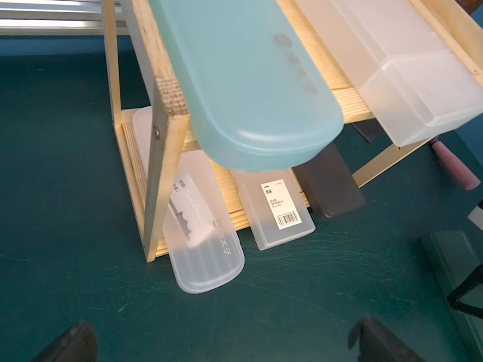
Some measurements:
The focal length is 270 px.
[request] How far ahead of the fingertips is the frosted barcode case @ (279,212), measured along the gripper's pointing direction?
[reply] 186 millimetres
[request] How far left or right of the fingertips is the frosted barcode case @ (279,212)?
[reply] 58 millimetres to the right
